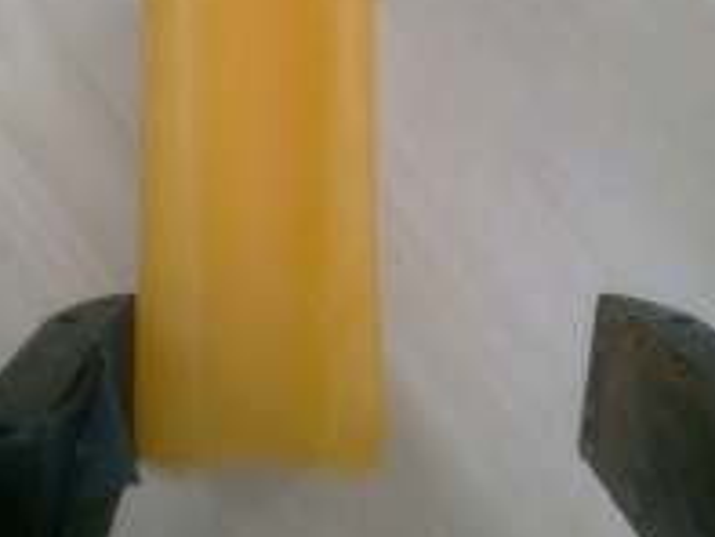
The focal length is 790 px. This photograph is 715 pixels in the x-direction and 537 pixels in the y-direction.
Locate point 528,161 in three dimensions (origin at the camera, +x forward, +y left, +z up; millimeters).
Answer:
(172, -36, 23)

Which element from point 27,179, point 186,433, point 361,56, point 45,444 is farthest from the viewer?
point 27,179

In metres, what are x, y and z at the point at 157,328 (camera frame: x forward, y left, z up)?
(0.097, 0.025, -0.008)

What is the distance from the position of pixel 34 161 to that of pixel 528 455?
11.9cm

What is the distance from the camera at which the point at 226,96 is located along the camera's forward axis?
0.118m

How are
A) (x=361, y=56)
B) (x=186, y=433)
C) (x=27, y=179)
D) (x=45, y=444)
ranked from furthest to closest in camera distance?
(x=27, y=179)
(x=361, y=56)
(x=186, y=433)
(x=45, y=444)

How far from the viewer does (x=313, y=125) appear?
120 mm

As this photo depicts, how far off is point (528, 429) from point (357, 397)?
0.200ft

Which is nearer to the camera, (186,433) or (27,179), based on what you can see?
(186,433)

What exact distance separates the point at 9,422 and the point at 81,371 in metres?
0.012

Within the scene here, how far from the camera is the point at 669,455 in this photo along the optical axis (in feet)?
0.284

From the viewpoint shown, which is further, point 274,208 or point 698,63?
point 698,63

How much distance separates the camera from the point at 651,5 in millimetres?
178

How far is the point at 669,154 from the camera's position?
176 mm

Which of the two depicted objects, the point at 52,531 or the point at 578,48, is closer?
the point at 52,531

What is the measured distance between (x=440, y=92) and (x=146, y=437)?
0.346 ft

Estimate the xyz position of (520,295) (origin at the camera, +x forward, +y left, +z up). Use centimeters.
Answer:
(16.9, -3.4, -0.6)

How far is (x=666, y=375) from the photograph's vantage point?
0.088m

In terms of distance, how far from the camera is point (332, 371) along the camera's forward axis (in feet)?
0.385

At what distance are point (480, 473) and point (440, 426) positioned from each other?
0.013 m

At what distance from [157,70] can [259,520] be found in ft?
0.298

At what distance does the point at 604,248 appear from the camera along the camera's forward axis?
172 mm

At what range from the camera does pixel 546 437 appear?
16.6 centimetres
